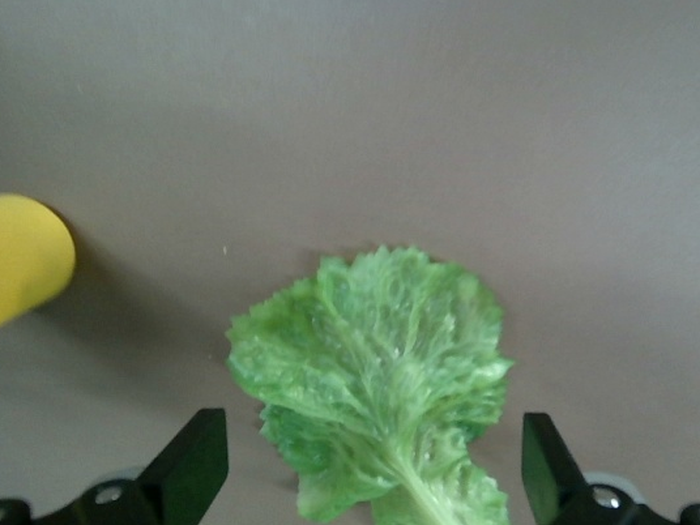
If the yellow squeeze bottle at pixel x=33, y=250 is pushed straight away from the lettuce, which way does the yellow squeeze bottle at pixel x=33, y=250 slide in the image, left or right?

left

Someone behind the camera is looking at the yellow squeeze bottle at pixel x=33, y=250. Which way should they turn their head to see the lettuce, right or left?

right

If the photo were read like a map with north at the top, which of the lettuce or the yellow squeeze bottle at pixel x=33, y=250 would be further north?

the yellow squeeze bottle

